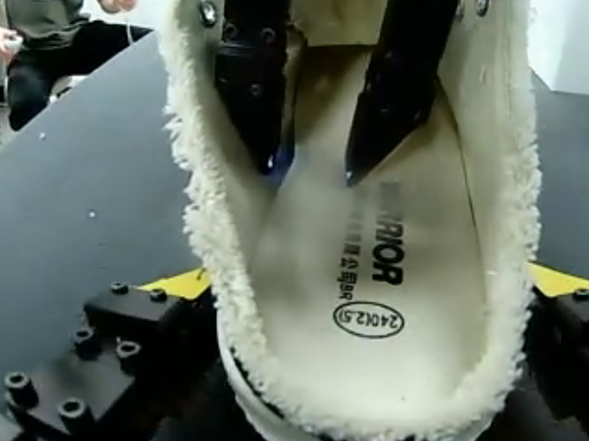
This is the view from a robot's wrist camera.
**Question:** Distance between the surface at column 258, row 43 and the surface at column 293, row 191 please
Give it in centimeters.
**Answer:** 5.1 centimeters

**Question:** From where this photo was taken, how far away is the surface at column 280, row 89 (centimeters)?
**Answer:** 12.7 centimeters

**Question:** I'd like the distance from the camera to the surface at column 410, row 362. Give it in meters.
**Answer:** 0.081 meters

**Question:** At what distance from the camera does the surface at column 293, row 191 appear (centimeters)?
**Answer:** 13.6 centimeters

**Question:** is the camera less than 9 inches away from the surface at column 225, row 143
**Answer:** Yes

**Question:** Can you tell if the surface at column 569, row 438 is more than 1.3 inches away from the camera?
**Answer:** Yes

